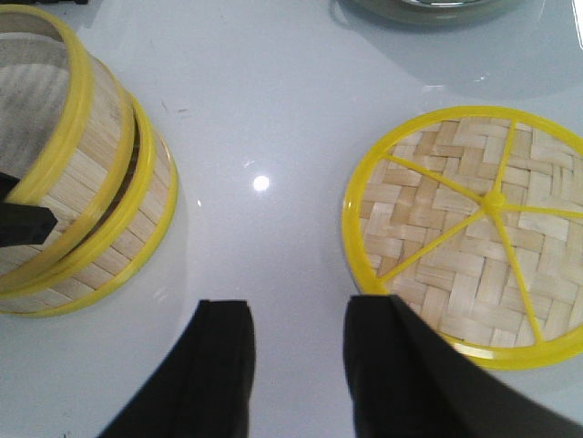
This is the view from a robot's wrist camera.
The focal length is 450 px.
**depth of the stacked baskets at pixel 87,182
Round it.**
30 cm.

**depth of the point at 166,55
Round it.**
51 cm.

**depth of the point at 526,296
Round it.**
31 cm.

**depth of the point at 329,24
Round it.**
50 cm.

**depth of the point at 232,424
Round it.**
7 cm.

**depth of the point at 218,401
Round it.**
7 cm.

